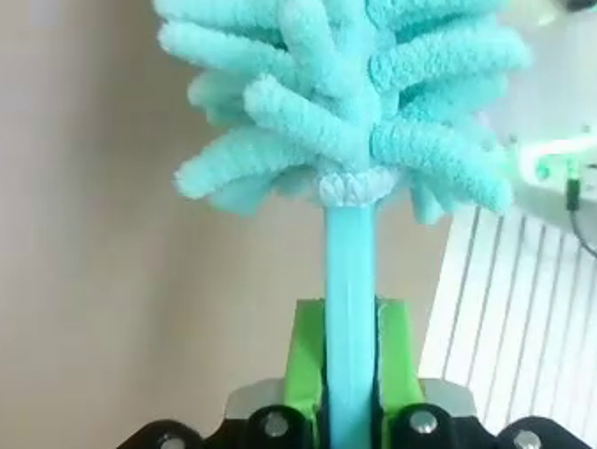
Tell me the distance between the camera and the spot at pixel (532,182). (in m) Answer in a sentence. From the viewpoint of this photo, the spot at pixel (532,182) is 0.572 m away.
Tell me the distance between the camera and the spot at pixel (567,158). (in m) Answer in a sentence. From the viewpoint of this photo, the spot at pixel (567,158) is 0.546 m away.
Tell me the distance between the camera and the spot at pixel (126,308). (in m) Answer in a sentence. From the viewpoint of this photo, the spot at pixel (126,308) is 0.279 m away.
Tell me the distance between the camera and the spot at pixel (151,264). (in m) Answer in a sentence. From the viewpoint of this photo, the spot at pixel (151,264) is 0.285 m away.
